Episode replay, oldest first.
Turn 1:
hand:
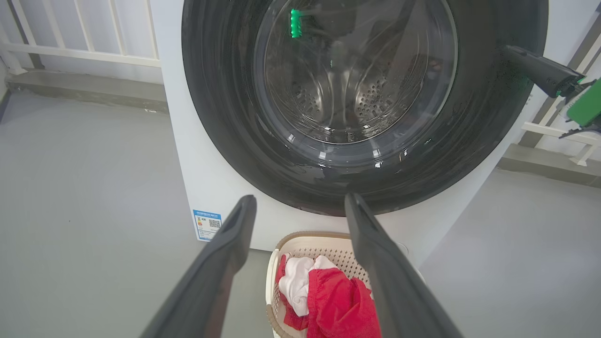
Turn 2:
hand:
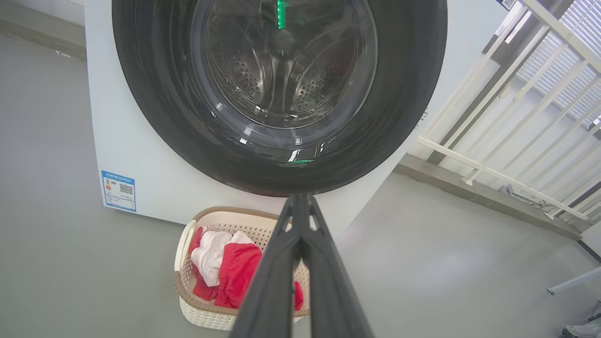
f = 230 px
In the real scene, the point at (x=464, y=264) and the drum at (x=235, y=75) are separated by one thousand one hundred seventy-five millimetres, point to point.
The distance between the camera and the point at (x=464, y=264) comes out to one thousand nine millimetres.
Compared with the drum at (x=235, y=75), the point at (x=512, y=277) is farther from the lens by six hundred seventy-nine millimetres.
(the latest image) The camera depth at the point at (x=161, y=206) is five hundred thirty-seven millimetres.
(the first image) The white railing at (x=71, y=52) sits one thousand one hundred ninety-two millimetres from the camera.
